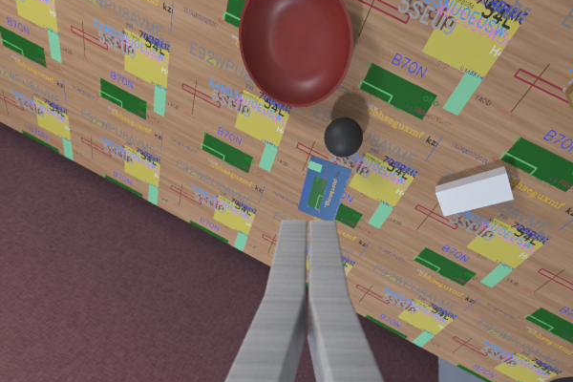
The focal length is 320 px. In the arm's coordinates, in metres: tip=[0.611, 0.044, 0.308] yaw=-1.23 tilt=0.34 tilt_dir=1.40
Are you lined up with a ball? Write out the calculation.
Ball: at (343, 137)
Going straight down, the gripper lands at: (397, 77)
Error right in the picture ≈ -0.042 m
Error up in the picture ≈ -0.053 m
Picture right, in the arm's axes = (cos(yaw), sin(yaw)) = (cos(-1.23), sin(-1.23)) = (0.334, -0.942)
Picture up, in the arm's axes = (-sin(yaw), cos(yaw)) = (0.942, 0.334)
Move = error right × picture right + error up × picture up = -0.042 × (0.334, -0.942) + (-0.053) × (0.942, 0.334) = (-0.064, 0.022) m
Target = tip + move = (0.611, 0.044) + (-0.064, 0.022) = (0.547, 0.066) m
Distance to move = √((-0.064)² + 0.022²) = 0.068 m
Lined up (within 0.02 m)? 0.068 ≥ 0.02, so no
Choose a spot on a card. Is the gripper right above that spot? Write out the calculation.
Card: at (323, 188)
Going straight down, the gripper lands at: (397, 77)
Error right in the picture ≈ -0.071 m
Error up in the picture ≈ -0.139 m
Picture right, in the arm's axes = (cos(yaw), sin(yaw)) = (cos(-1.23), sin(-1.23)) = (0.334, -0.942)
Picture up, in the arm's axes = (-sin(yaw), cos(yaw)) = (0.942, 0.334)
Move = error right × picture right + error up × picture up = -0.071 × (0.334, -0.942) + (-0.139) × (0.942, 0.334) = (-0.155, 0.020) m
Target = tip + move = (0.611, 0.044) + (-0.155, 0.020) = (0.456, 0.064) m
Distance to move = √((-0.155)² + 0.020²) = 0.156 m
Lined up (within 0.02 m)? 0.156 ≥ 0.02, so no
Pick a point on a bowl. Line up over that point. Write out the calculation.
Bowl: at (296, 45)
Going straight down, the gripper lands at: (397, 77)
Error right in the picture ≈ -0.107 m
Error up in the picture ≈ 0.024 m
Picture right, in the arm's axes = (cos(yaw), sin(yaw)) = (cos(-1.23), sin(-1.23)) = (0.334, -0.942)
Picture up, in the arm's axes = (-sin(yaw), cos(yaw)) = (0.942, 0.334)
Move = error right × picture right + error up × picture up = -0.107 × (0.334, -0.942) + 0.024 × (0.942, 0.334) = (-0.013, 0.109) m
Target = tip + move = (0.611, 0.044) + (-0.013, 0.109) = (0.598, 0.153) m
Distance to move = √((-0.013)² + 0.109²) = 0.110 m
Lined up to begin with (within 0.02 m)? 0.110 ≥ 0.02, so no
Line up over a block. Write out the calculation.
Block: at (475, 191)
Going straight down, the gripper lands at: (397, 77)
Error right in the picture ≈ 0.101 m
Error up in the picture ≈ -0.102 m
Picture right, in the arm's axes = (cos(yaw), sin(yaw)) = (cos(-1.23), sin(-1.23)) = (0.334, -0.942)
Picture up, in the arm's axes = (-sin(yaw), cos(yaw)) = (0.942, 0.334)
Move = error right × picture right + error up × picture up = 0.101 × (0.334, -0.942) + (-0.102) × (0.942, 0.334) = (-0.062, -0.129) m
Target = tip + move = (0.611, 0.044) + (-0.062, -0.129) = (0.549, -0.085) m
Distance to move = √((-0.062)² + (-0.129)²) = 0.143 m
Lined up to begin with (within 0.02 m)? 0.143 ≥ 0.02, so no
